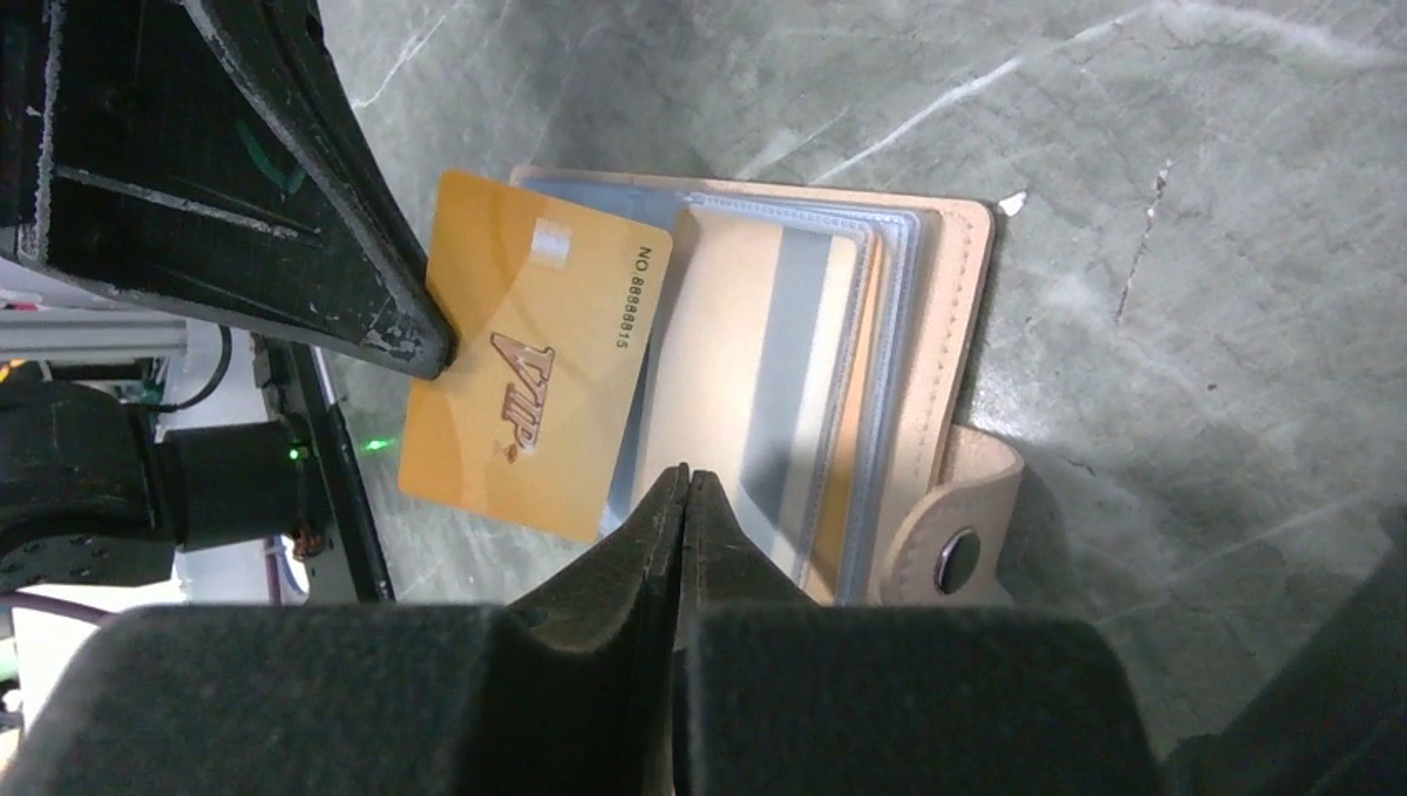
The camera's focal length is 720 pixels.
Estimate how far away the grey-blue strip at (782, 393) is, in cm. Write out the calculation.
Physical span: about 6.2 cm
Opposite edges: (770, 519), (799, 230)
Span in the image = sqrt((799 - 770)^2 + (519 - 230)^2) = 290 px
Depth = focal length * physical span / span in the image = 720 * 6.2 / 290 = 15.4 cm
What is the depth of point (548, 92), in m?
0.224
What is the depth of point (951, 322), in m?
0.132
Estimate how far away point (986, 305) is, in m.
0.131
